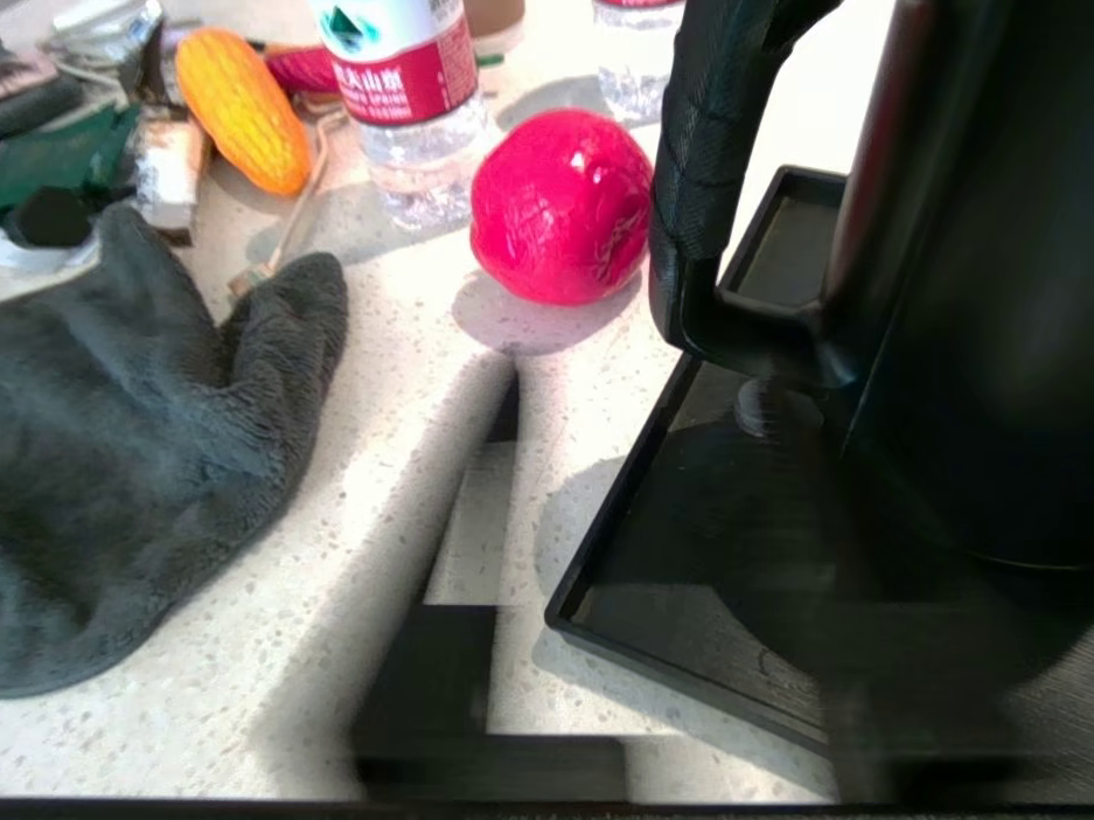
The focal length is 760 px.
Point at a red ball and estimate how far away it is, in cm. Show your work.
Pixel: (559, 208)
Opposite edges: (558, 306), (563, 108)
Apparent size = √((563 − 558)² + (306 − 108)²) = 198 px
Real size ≈ 8.0 cm
Distance from the camera = focal length × real size / apparent size = 760 × 8.0 / 198 = 30.7 cm
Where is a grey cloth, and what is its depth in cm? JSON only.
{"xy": [83, 445], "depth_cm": 29.5}
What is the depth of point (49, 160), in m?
0.428
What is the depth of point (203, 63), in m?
0.417
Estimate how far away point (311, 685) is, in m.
0.248
